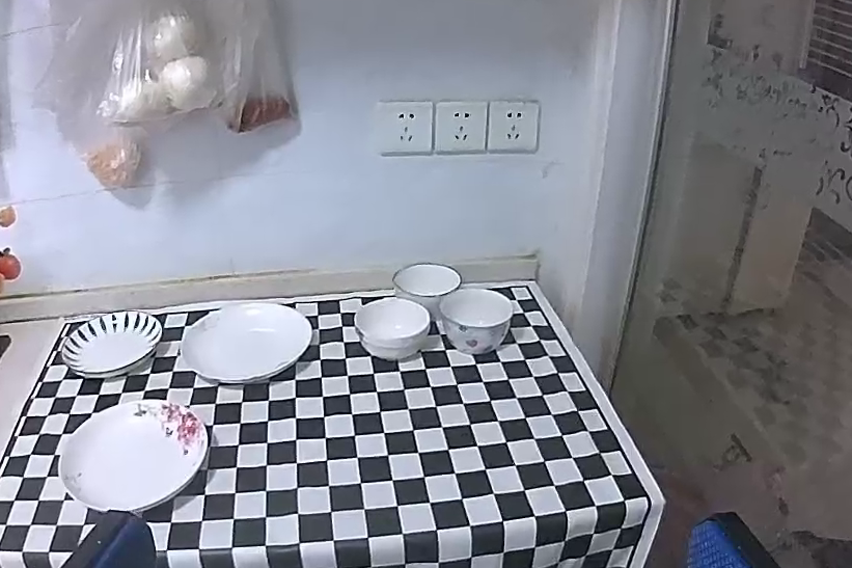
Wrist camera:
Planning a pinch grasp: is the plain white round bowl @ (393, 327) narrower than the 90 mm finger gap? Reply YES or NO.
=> NO
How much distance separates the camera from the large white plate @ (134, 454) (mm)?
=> 790 mm
